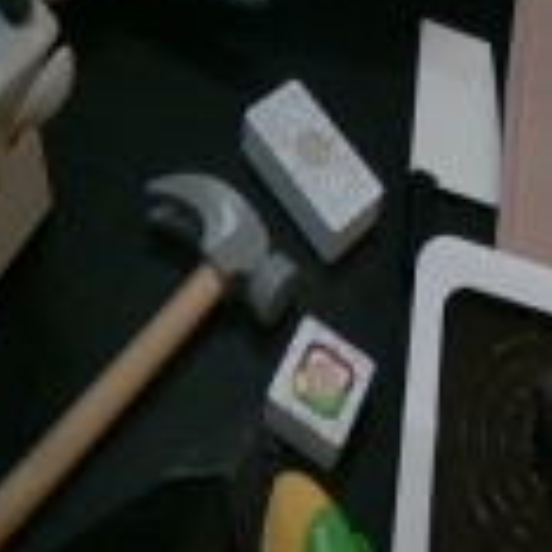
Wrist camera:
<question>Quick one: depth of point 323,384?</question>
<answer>32.3 centimeters</answer>
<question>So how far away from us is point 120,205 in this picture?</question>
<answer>37.7 centimeters</answer>
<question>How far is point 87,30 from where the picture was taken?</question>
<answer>42.1 centimeters</answer>
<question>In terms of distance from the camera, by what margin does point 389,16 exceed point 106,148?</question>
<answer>6.3 centimeters</answer>
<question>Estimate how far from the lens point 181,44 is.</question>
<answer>42.4 centimeters</answer>
